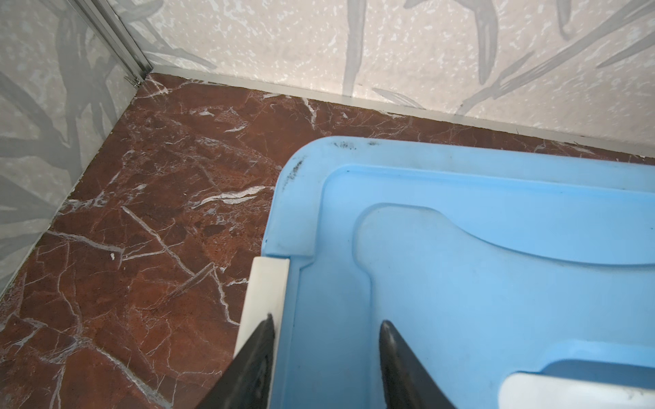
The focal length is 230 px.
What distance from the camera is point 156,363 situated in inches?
9.59

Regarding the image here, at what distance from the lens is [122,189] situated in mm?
318

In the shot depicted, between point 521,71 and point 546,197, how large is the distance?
317 millimetres

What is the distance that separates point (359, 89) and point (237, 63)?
0.219 m

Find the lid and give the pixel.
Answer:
(461, 283)

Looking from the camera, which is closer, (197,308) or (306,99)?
(197,308)

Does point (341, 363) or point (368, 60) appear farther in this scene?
point (368, 60)

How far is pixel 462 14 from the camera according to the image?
0.956 ft

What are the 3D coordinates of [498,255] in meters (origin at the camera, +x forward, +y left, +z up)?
(0.115, -0.086, -0.024)

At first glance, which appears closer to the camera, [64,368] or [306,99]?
[64,368]

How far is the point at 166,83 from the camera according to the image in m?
0.394

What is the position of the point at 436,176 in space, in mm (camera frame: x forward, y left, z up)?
(129, -62, 14)

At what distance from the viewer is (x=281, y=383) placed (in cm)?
9.2

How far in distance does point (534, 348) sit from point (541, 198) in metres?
0.074

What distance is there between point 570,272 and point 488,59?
0.332m

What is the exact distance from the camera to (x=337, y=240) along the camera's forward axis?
11.6 cm

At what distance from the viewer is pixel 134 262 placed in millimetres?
282

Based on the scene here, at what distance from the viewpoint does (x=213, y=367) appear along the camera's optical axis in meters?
0.244
